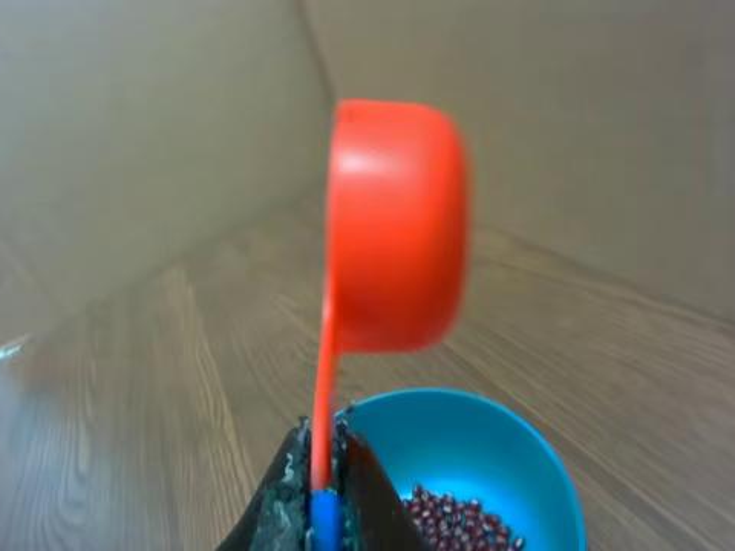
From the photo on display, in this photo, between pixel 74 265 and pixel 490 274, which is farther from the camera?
pixel 74 265

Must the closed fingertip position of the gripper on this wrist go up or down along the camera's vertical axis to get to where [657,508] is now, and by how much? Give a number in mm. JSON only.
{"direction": "down", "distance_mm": 102}

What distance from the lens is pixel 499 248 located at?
1.929ft

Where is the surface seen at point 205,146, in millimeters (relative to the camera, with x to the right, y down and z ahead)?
(-287, -229, 865)

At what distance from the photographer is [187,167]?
0.870 metres

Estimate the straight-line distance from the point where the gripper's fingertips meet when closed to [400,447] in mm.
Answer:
225

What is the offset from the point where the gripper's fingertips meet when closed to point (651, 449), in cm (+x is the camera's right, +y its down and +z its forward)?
(18.9, 7.8, 23.6)

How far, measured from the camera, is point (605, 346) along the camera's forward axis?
1.363ft

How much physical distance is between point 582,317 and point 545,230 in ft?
0.356

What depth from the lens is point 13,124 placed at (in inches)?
29.72

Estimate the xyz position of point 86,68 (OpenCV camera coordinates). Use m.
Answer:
(-0.444, -0.328, 0.755)

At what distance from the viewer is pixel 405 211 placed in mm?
93

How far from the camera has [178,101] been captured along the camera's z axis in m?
0.819

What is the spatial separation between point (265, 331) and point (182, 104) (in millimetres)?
457

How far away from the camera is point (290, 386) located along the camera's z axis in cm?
50.4

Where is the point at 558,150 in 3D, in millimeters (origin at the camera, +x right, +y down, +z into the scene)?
(167, -110, 446)

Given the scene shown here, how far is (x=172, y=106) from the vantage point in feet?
2.687

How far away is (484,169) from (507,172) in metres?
0.038

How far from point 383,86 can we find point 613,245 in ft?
1.180

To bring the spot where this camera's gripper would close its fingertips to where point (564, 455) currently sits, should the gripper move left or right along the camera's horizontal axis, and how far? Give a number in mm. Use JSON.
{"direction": "right", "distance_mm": 140}

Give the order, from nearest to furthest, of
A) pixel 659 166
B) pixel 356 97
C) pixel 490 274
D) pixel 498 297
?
pixel 659 166
pixel 498 297
pixel 490 274
pixel 356 97

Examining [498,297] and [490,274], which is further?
[490,274]

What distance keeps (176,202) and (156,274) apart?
0.454ft

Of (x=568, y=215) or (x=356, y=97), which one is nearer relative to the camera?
(x=568, y=215)

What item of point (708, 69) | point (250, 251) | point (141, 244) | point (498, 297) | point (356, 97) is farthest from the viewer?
point (141, 244)

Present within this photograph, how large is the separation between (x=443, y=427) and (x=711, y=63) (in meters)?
0.266

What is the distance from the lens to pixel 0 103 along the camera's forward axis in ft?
2.420
